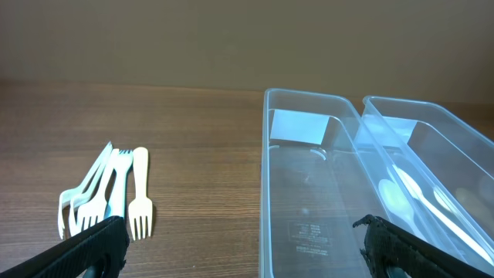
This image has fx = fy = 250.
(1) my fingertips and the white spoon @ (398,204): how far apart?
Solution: Approximately 26.8cm.
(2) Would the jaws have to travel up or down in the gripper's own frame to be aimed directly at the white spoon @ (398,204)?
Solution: Down.
